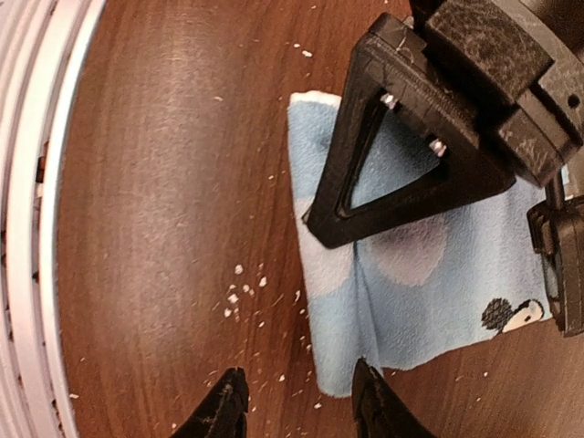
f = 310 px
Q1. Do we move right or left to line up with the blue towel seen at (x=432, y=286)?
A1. Right

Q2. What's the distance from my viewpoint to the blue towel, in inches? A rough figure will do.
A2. 6 in

